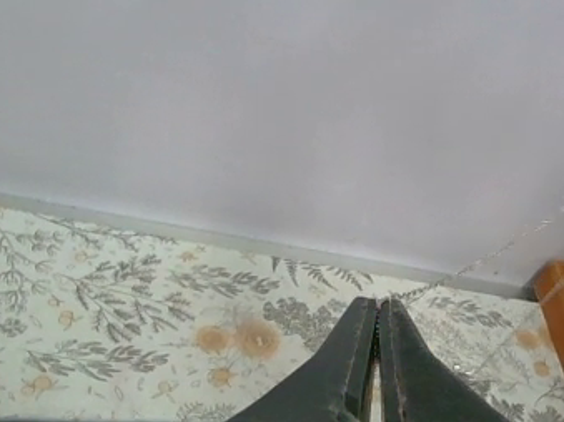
Operator: Report the depth value at point (x=323, y=73).
[A] 1090 millimetres
[B] 571 millimetres
[C] 2084 millimetres
Robot: B
Operator: How far are point (x=323, y=73) and point (x=440, y=281) from each other?
[A] 1080 millimetres
[B] 303 millimetres
[C] 572 millimetres
[D] 2038 millimetres
Robot: B
Operator: In terms of depth, which comes first from the camera: point (x=320, y=155) or point (x=440, y=281)?
[A] point (x=320, y=155)
[B] point (x=440, y=281)
Robot: A
Operator: What is the distance between the camera and point (x=470, y=200)?
[A] 1188 millimetres
[B] 684 millimetres
[C] 394 millimetres
Robot: B
Operator: Checking: how far is point (x=516, y=364) from point (x=291, y=150)?
[A] 72 millimetres
[B] 334 millimetres
[C] 34 millimetres
[D] 156 millimetres
Robot: B
Operator: 1000 millimetres — is point (x=291, y=150) closer than that to the camera?
[A] No
[B] Yes
Robot: B
